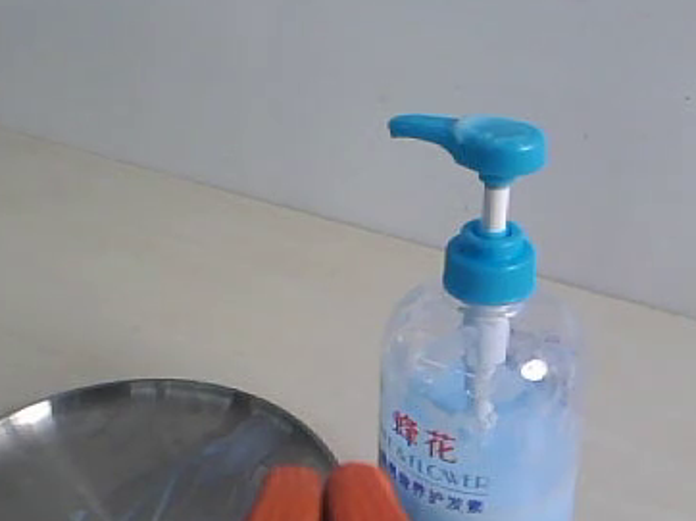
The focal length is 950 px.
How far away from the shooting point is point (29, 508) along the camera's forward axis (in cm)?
54.2

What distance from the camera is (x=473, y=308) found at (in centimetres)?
37.1

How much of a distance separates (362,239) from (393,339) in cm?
44.2

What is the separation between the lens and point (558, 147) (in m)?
0.705

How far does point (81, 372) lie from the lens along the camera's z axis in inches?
26.04

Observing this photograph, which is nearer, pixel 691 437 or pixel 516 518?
pixel 516 518

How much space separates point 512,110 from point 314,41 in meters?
0.177

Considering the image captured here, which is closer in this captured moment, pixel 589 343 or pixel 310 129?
pixel 589 343

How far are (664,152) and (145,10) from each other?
470 millimetres

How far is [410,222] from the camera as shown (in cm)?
81.4

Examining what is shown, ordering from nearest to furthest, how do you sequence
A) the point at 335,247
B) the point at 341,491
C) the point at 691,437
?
the point at 341,491 → the point at 691,437 → the point at 335,247

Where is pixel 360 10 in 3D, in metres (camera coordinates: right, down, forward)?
(0.009, -0.193, 0.740)

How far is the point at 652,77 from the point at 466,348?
35.2 cm

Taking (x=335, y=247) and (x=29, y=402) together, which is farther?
(x=335, y=247)

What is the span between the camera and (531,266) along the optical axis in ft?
1.210

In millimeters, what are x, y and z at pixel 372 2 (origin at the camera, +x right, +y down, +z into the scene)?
(18, -197, 732)

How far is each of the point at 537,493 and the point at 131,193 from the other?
2.021 ft

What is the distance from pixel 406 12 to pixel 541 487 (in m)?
0.434

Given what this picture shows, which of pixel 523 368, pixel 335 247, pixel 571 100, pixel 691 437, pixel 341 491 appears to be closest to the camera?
pixel 341 491

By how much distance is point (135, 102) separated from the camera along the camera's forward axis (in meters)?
0.922

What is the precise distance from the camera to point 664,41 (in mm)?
630

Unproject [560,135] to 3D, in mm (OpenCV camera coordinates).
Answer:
(154, -91, 700)

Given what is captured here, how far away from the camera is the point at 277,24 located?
2.587 feet
